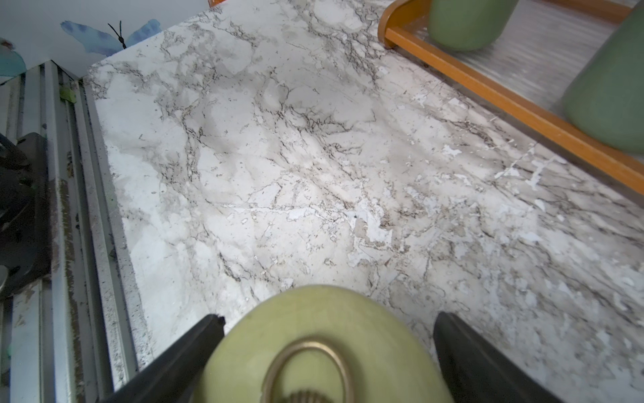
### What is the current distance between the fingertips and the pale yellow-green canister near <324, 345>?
Approximately 37mm.

